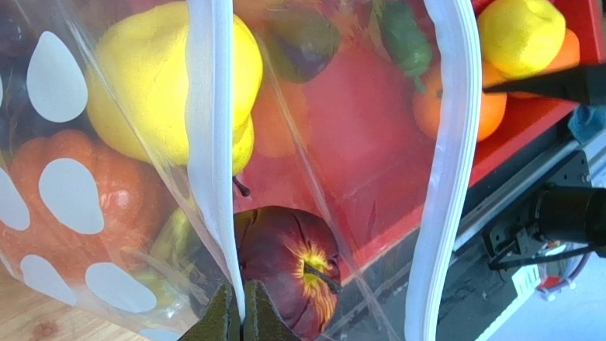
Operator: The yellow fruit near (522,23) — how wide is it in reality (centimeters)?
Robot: about 6.8 cm
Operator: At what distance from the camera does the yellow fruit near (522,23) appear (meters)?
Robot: about 0.402 m
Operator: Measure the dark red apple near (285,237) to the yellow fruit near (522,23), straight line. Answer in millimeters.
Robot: about 335 mm
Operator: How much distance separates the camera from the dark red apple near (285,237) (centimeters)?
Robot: about 20.0 cm
